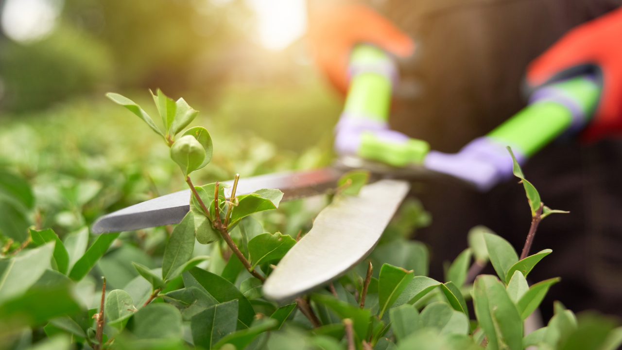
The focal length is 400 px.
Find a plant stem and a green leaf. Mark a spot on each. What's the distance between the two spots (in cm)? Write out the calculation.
Plant stem: pixel (229, 238), depth ≈ 23.3 cm
Green leaf: pixel (179, 248), depth ≈ 23.6 cm
Offset in the image plane ≈ 3.1 cm
Depth offset = 23.6 - 23.3 = 0.3 cm
Total distance = √(offset in the image plane² + depth offset²) = √(3.1² + 0.3²) = 3.1 cm
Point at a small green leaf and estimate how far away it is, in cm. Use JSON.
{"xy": [221, 292], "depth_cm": 24.2}
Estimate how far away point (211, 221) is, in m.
0.238
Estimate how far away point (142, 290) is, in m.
0.255
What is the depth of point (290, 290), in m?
0.195
